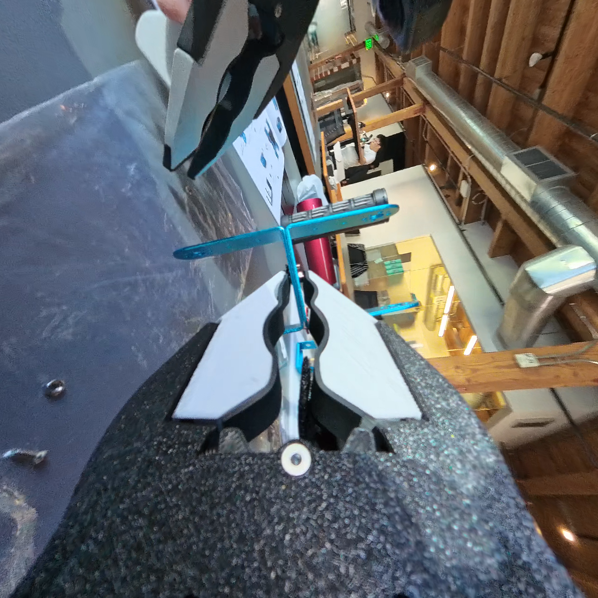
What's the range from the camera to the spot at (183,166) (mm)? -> Roughly 201 millimetres.
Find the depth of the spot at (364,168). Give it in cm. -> I'd say 404 centimetres.
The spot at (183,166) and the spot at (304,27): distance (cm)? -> Roughly 13 centimetres in a straight line.
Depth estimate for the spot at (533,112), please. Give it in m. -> I'd estimate 3.36 metres.
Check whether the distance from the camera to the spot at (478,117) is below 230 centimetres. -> nope
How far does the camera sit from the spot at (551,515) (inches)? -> 175 inches, roughly.
